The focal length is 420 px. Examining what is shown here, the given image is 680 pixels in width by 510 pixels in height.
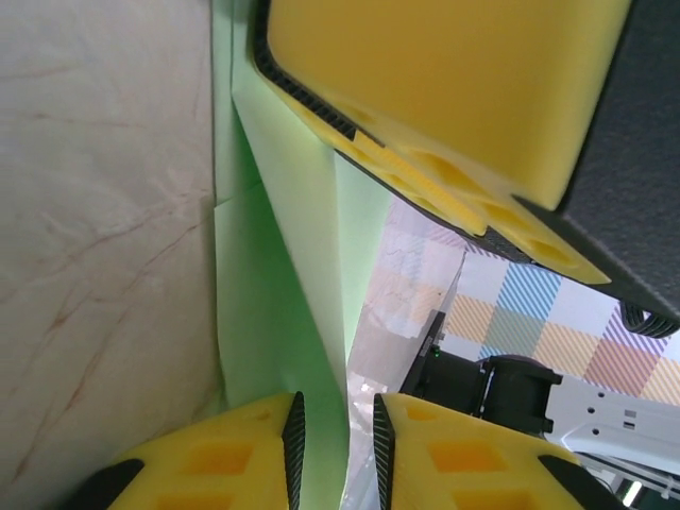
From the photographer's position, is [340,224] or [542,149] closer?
[542,149]

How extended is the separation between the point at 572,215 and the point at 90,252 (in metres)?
0.05

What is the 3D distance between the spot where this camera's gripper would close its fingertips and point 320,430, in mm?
10

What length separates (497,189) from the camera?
0.159ft

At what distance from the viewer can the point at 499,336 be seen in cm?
75.7

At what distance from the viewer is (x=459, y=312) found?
0.78 meters

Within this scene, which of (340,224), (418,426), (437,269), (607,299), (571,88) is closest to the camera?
(571,88)

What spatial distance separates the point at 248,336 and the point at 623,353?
762 mm

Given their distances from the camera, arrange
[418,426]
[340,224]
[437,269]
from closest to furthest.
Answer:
1. [418,426]
2. [340,224]
3. [437,269]

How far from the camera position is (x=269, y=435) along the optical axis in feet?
0.23

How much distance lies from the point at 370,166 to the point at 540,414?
40.9 centimetres

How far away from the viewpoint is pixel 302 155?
0.267 feet

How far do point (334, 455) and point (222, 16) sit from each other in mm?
94

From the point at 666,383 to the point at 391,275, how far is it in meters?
0.67

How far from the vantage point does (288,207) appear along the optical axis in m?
0.08

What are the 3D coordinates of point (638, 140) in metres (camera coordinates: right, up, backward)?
(0.031, 0.012, -0.042)

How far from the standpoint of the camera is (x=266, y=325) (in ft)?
0.28

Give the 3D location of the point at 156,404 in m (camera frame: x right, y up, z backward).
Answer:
(-0.030, -0.025, -0.069)

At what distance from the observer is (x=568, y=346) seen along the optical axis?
70.2 cm

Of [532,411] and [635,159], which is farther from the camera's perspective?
[532,411]

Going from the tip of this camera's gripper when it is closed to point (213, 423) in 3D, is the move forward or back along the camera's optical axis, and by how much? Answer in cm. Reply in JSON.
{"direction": "back", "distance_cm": 1.8}

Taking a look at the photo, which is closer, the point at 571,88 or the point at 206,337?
the point at 571,88

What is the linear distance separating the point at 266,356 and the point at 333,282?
0.072 feet

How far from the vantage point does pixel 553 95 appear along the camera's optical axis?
0.128ft

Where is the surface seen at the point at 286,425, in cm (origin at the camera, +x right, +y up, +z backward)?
(-0.9, -3.0, -7.4)

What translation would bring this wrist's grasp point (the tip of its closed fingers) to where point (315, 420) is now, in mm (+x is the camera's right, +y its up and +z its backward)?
(-5, -4, -6)

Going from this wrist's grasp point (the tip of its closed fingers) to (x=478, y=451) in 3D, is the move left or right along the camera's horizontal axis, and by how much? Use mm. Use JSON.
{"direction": "right", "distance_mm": 24}
